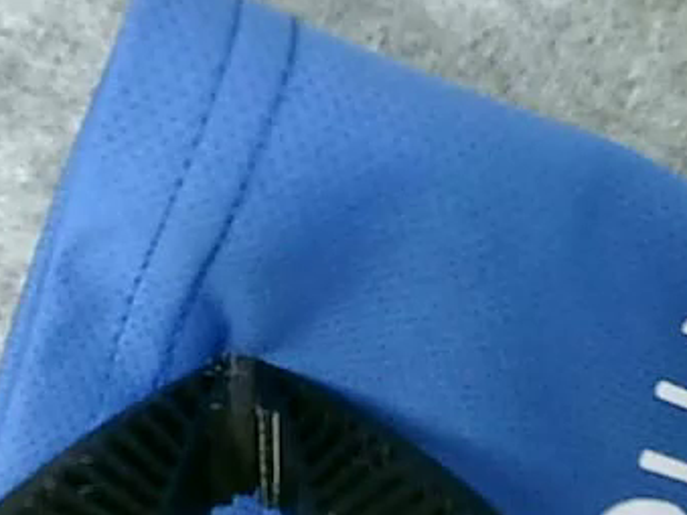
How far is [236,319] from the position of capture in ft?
0.410

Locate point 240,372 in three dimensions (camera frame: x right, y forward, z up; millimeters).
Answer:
(-14, 125, -15)

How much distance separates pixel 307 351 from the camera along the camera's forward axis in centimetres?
13.0

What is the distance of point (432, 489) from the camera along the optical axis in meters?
0.102

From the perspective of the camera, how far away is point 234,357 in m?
0.127

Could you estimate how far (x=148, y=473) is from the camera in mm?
103

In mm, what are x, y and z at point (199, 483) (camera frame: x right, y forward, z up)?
(-17, 112, -27)

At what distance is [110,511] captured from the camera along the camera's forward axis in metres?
0.096

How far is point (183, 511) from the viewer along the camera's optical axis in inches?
4.14

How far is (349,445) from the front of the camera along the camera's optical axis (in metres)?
0.110

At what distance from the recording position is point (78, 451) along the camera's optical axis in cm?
10.4
